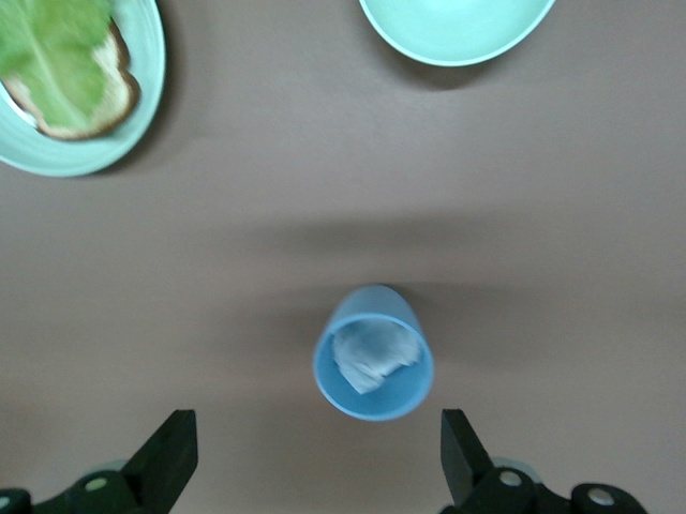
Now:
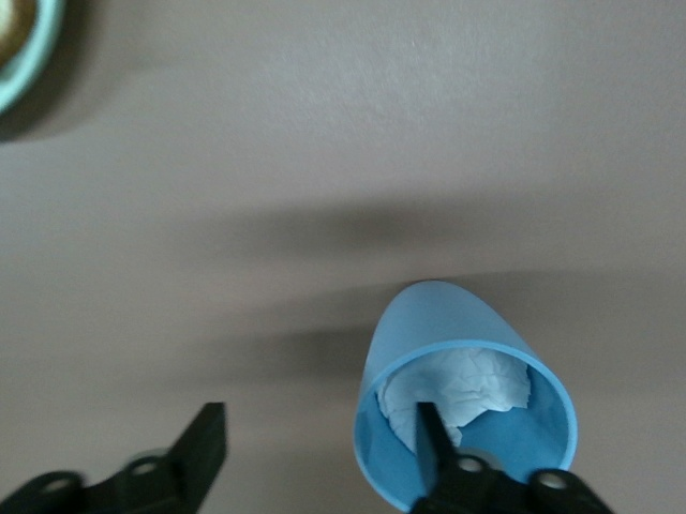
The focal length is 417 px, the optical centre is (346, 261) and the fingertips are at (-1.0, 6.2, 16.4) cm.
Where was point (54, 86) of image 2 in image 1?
[143, 143]
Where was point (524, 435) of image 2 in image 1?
[412, 382]
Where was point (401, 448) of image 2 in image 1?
[346, 382]
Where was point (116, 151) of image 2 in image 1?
[177, 186]
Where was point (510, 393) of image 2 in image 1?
[413, 355]
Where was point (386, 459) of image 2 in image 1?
[336, 385]
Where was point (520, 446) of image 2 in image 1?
[408, 388]
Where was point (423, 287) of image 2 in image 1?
[370, 288]
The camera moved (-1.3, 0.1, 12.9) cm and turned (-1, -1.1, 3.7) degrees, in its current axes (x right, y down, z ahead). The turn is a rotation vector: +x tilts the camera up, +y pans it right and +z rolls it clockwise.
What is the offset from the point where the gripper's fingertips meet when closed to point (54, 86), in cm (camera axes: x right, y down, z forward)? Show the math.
Same point in image 1: (143, 143)
Lens distortion: small
Without the rotation = (143, 143) rotated by (1, 1.1, -3.7) degrees = (145, 149)
Parallax in x = 145 − 54 = 91 px
Pixels from centre = 145 − 346 = -201 px
Depth = (focal length × move right − pixels from centre × move ahead) ÷ parallax = (417 × (-1.3) − (-201) × 12.9) ÷ 91 = (-542.1 − (-2592.9)) ÷ 91 = 2050.8 ÷ 91 = 22.5 cm
Right of the camera ≈ -16.0 cm
Down from the camera ≈ -9.6 cm
Offset = (right, down, depth) − fingertips = (-16.0, -9.6, 22.5) − (-1.0, 6.2, 16.4) = (-15.0, -15.8, 6.1) cm
Is that point where the fingertips would close? no
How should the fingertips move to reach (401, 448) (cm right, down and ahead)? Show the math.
Same point in image 1: (346, 382)
Lens distortion: small
Without the rotation = (346, 382) rotated by (1, 1.1, -3.7) degrees = (362, 374)
Parallax in y = 374 − 448 = -74 px
Pixels from centre = 374 − 261 = 113 px
Depth = (focal length × move down − pixels from centre × move ahead) ÷ parallax = (417 × 0.1 − 113 × 12.9) ÷ (-74) = (41.7 − 1457.7) ÷ (-74) = -1416 ÷ (-74) = 19.1 cm
Right of the camera = (x − centre x) × depth ÷ focal length = (401 − 346) × 19.1 ÷ 417 = 2.5 cm
Down from the camera = (y − centre y) × depth ÷ focal length = (448 − 261) × 19.1 ÷ 417 = 8.6 cm
Offset = (right, down, depth) − fingertips = (2.5, 8.6, 19.1) − (-1.0, 6.2, 16.4) = (3.5, 2.4, 2.7) cm
Is that point where the fingertips would close? no
